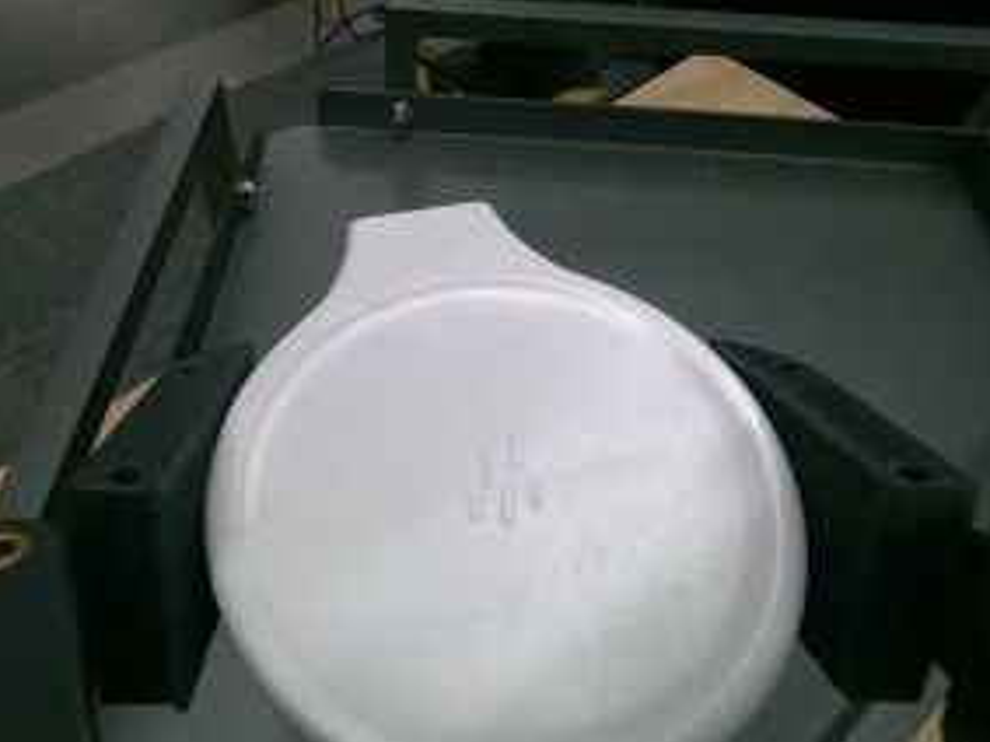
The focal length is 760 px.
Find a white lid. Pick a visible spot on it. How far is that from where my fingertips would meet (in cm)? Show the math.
Where the fingertips would meet: at (469, 394), depth ≈ 11.2 cm
White lid: at (508, 540), depth ≈ 7.8 cm
Forward = object depth − fingertip depth = 7.8 − 11.2 = -3.4 cm
Right of the fingertips ≈ 0.1 cm
Down from the fingertips ≈ 1.3 cm
Distance = √(forward² + right² + down²) = √((-3.4)² + 0.1² + 1.3²) = 3.6 cm
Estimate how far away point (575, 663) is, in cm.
7.2
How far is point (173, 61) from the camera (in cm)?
173.2
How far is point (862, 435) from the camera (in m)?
0.08
